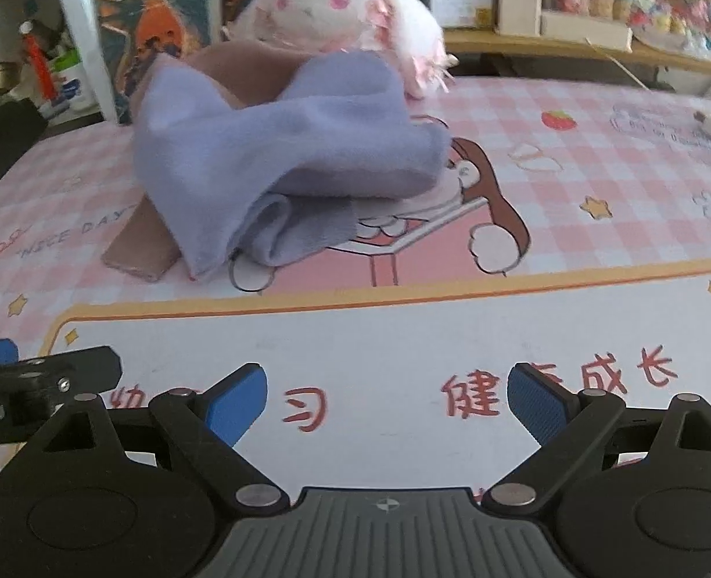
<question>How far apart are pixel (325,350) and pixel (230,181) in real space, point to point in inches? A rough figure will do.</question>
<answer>4 inches.</answer>
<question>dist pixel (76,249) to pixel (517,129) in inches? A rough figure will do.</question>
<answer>16 inches.</answer>
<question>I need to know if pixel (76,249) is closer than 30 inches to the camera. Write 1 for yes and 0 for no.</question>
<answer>1</answer>
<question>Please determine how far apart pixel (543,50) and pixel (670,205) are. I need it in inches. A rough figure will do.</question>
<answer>11 inches.</answer>
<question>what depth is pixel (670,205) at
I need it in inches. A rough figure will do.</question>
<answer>11 inches.</answer>
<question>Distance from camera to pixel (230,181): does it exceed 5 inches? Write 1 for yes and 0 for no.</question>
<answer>1</answer>
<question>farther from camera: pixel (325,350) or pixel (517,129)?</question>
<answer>Pixel (517,129).</answer>
